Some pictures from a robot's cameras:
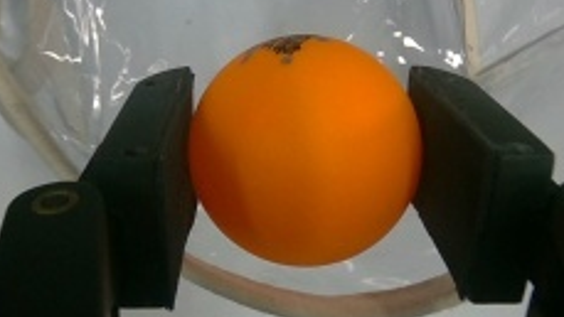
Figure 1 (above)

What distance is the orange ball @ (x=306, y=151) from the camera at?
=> 8.8 cm
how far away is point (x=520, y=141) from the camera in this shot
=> 7.8 cm
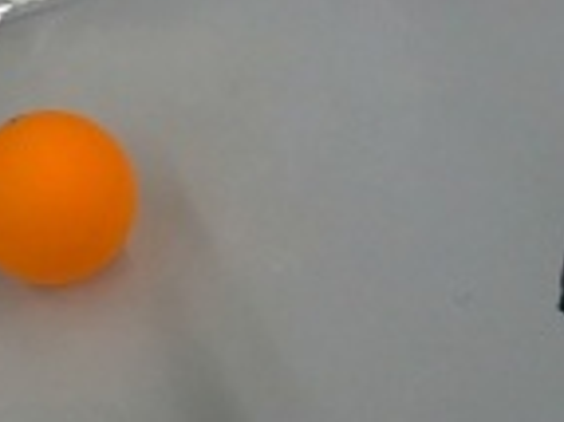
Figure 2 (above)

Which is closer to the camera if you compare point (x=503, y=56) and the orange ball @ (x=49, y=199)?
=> the orange ball @ (x=49, y=199)
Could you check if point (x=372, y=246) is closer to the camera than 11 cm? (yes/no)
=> no
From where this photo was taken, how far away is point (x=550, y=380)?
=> 20.5 cm
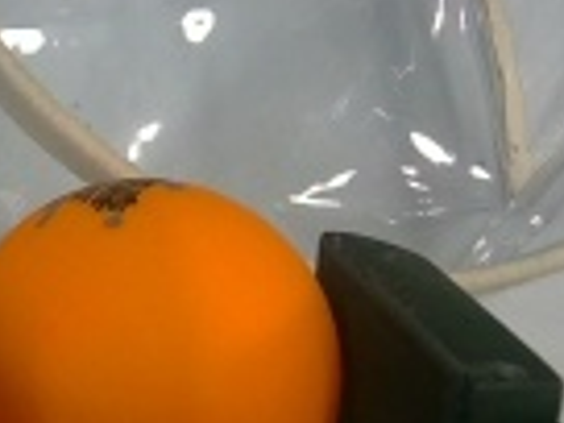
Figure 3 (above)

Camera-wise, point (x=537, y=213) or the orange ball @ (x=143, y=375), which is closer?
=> the orange ball @ (x=143, y=375)
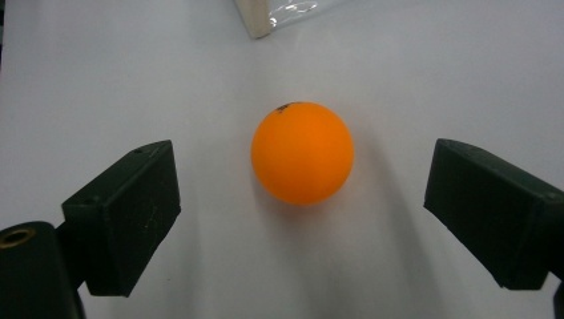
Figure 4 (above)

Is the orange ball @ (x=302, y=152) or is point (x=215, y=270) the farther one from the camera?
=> point (x=215, y=270)
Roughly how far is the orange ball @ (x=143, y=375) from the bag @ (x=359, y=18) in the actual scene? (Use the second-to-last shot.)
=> 30.3 cm
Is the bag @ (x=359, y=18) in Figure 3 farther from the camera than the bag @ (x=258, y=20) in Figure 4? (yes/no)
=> yes
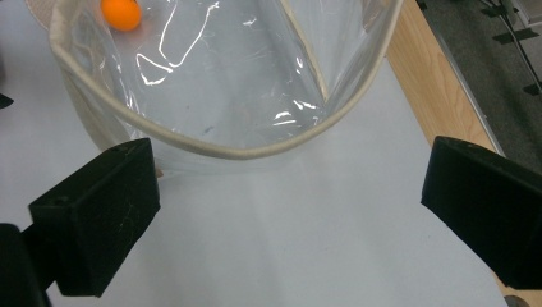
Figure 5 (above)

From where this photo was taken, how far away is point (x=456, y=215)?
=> 8.0 cm
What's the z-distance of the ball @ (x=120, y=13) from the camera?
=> 31.2 cm
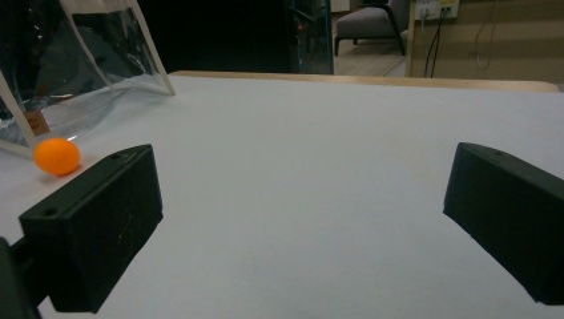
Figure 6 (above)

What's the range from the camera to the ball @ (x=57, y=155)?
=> 30.3 cm
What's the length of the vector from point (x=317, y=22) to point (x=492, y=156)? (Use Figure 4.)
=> 11.5 cm
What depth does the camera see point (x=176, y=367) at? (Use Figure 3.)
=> 8.6 cm
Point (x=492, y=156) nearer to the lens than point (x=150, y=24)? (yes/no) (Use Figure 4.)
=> yes
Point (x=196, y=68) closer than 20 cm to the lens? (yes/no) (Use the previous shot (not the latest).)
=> no
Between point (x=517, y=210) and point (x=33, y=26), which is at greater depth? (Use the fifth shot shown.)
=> point (x=33, y=26)
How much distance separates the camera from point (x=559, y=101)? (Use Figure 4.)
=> 12.6 cm
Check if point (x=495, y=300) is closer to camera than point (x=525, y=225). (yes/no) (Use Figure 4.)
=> no
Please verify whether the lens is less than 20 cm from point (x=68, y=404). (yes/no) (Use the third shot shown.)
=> yes
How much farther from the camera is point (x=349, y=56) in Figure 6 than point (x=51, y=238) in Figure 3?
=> 324.2 cm
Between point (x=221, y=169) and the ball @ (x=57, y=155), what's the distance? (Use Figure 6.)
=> 18.0 cm
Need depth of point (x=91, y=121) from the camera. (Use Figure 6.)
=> 46.1 cm
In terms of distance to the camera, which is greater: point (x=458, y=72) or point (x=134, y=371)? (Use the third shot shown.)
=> point (x=458, y=72)
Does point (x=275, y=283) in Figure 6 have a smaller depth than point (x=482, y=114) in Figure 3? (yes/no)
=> yes
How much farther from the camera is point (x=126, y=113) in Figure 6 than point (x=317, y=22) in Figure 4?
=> 31.6 cm
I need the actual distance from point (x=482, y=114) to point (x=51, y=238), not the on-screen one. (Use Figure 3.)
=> 29.7 cm
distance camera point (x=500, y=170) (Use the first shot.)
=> 7.6 cm
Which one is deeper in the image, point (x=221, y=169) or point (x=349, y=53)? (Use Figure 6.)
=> point (x=349, y=53)
